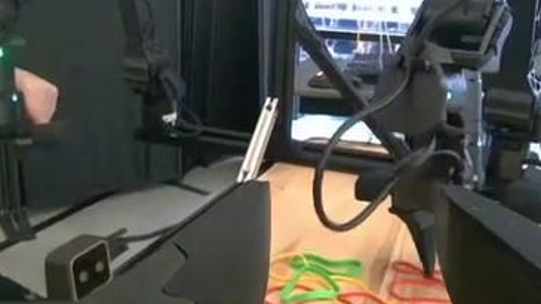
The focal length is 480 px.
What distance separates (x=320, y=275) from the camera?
483 millimetres

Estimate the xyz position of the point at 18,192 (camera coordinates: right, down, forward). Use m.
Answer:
(-1.058, 0.164, 2.132)

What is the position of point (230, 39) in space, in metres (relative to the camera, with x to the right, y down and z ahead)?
(-0.217, -0.629, 2.657)

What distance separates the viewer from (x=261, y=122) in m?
0.76

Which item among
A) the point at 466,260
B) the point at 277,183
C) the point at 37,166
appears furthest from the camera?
the point at 37,166

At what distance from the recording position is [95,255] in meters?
0.43

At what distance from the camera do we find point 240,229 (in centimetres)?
8.2

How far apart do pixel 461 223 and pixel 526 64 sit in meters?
0.61

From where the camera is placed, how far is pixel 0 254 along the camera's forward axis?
2.04 metres

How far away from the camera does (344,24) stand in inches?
133.74

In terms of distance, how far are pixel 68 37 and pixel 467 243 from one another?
87.61 inches

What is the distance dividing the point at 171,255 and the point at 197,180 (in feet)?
9.27

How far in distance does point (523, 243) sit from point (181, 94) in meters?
0.85

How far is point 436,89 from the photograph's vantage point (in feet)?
1.22

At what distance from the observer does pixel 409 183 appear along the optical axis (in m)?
0.42

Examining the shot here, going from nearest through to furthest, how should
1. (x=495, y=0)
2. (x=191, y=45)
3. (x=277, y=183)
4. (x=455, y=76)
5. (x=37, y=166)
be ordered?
(x=455, y=76), (x=495, y=0), (x=277, y=183), (x=37, y=166), (x=191, y=45)

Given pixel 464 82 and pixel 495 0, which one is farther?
pixel 495 0

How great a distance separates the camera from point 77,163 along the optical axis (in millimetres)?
2293

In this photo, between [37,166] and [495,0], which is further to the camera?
[37,166]

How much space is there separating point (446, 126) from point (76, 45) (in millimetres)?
2023

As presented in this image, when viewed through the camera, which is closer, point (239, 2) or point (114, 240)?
point (114, 240)

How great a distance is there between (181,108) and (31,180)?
154.2cm

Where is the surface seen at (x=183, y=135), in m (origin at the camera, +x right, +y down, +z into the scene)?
(-0.154, -0.031, 0.875)
